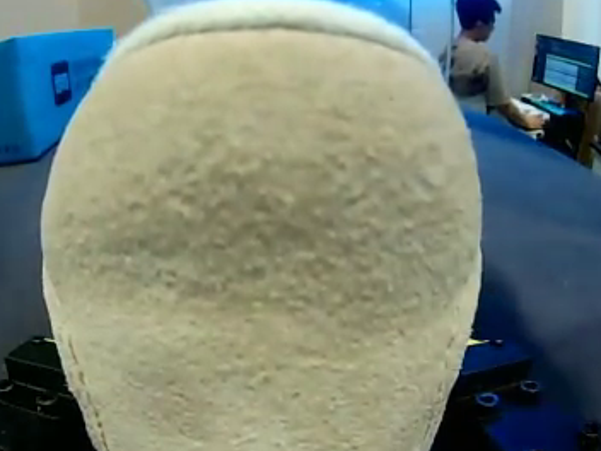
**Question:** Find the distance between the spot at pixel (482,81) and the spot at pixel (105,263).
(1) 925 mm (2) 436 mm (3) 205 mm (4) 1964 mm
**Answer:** (4) 1964 mm

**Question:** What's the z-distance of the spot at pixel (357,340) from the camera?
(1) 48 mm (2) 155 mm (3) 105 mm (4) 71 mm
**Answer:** (1) 48 mm

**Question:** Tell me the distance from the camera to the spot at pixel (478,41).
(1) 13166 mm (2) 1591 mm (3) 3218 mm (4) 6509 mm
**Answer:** (2) 1591 mm

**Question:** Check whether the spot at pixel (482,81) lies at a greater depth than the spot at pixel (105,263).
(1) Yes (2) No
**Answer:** (1) Yes

